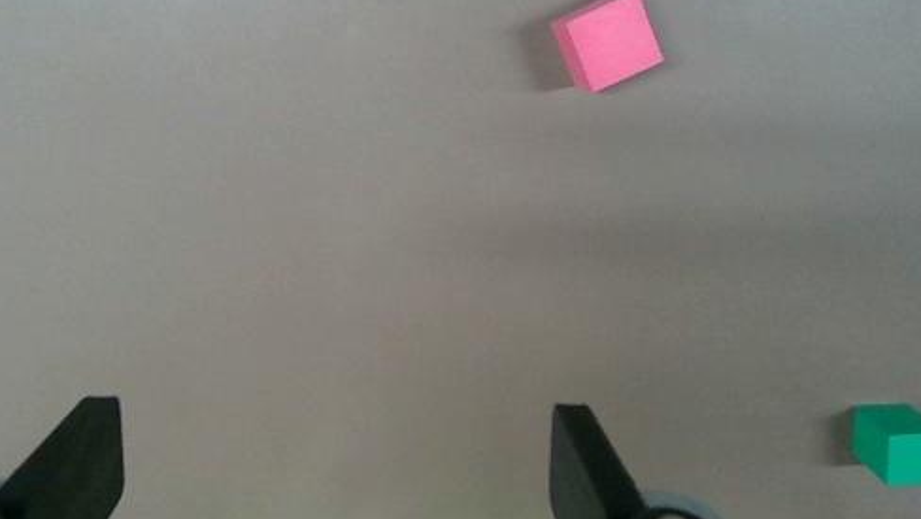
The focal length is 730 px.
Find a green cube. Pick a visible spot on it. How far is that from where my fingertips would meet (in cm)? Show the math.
Where the fingertips would meet: pixel (337, 445), depth ≈ 16.4 cm
Green cube: pixel (901, 440), depth ≈ 63.3 cm
Forward = object depth − fingertip depth = 63.3 − 16.4 = 46.9 cm
Right of the fingertips ≈ 46.2 cm
Down from the fingertips ≈ 17.5 cm
Distance = √(forward² + right² + down²) = √(46.9² + 46.2² + 17.5²) = 68.1 cm
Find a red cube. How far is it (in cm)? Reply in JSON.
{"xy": [608, 42], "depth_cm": 56.3}
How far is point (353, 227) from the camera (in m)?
0.658
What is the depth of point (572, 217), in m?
0.651
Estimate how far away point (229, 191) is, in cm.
65.5
